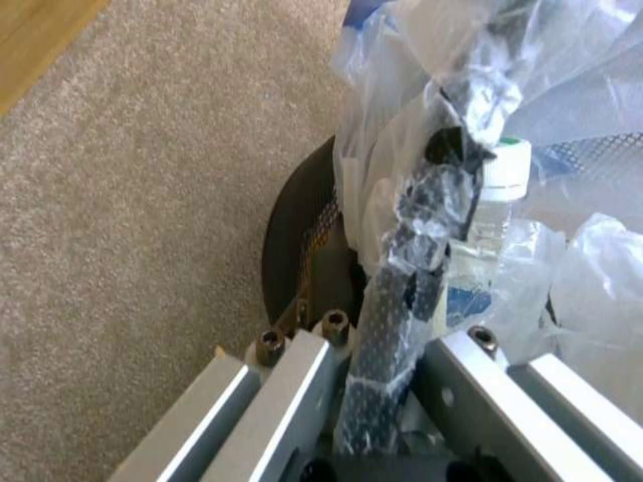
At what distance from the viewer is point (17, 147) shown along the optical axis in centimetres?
27.8

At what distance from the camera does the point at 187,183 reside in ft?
1.066

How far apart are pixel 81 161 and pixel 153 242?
0.083 m

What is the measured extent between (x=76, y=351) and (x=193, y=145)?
17.4cm

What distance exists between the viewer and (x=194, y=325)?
30.7 cm

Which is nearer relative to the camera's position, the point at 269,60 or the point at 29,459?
the point at 29,459

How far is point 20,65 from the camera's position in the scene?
0.269 meters

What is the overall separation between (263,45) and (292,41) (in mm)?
38

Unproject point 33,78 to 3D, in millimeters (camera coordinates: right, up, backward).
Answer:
(-256, 111, -286)

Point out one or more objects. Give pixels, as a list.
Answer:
- white-capped plastic bottle (499, 195)

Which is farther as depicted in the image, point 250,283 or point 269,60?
point 269,60

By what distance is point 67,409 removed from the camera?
0.859 ft

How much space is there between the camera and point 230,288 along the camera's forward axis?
32.4cm

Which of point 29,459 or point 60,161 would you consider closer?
point 29,459

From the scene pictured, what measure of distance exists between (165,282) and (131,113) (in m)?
0.130

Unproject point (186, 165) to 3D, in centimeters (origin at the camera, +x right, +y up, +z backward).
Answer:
(-13.5, 6.0, -32.7)

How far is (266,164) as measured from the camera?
359mm

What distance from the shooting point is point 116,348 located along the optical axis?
28.1 cm
